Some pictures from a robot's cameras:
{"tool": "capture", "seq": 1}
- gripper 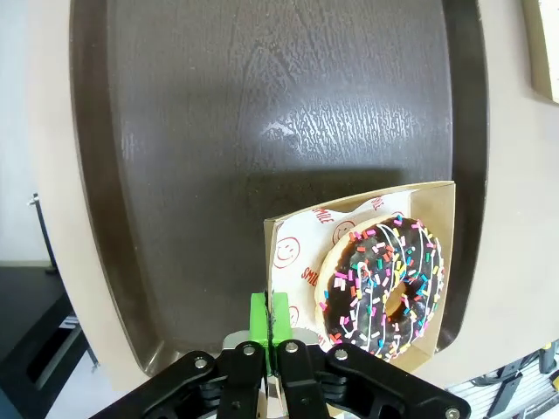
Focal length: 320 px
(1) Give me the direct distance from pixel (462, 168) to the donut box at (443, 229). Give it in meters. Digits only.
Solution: 0.067
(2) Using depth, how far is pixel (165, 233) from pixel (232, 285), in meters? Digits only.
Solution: 0.066
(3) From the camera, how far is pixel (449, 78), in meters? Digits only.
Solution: 0.200
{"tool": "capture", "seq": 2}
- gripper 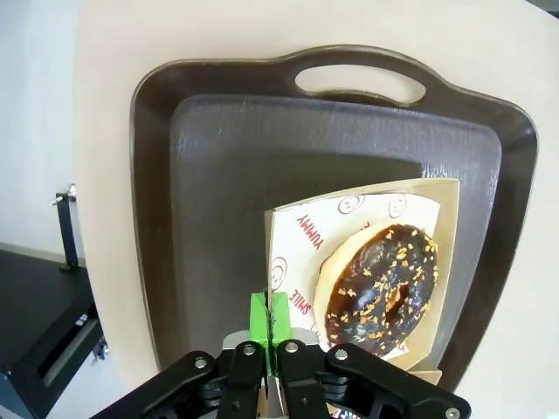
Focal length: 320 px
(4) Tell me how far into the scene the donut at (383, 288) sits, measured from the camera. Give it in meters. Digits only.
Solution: 0.169
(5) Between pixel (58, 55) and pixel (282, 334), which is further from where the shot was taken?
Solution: pixel (58, 55)
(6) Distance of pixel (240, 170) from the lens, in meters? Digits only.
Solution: 0.214
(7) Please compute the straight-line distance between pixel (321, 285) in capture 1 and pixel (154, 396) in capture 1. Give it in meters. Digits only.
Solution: 0.100
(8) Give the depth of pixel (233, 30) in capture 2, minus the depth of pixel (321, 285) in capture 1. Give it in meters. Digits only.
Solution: 0.031
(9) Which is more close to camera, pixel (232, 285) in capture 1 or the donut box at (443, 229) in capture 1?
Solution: donut box at (443, 229) in capture 1
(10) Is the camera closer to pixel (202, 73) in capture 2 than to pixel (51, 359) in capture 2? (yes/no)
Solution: Yes.
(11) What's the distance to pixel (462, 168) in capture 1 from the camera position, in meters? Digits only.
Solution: 0.215
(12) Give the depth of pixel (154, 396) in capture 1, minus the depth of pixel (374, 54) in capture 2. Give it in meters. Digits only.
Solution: -0.082
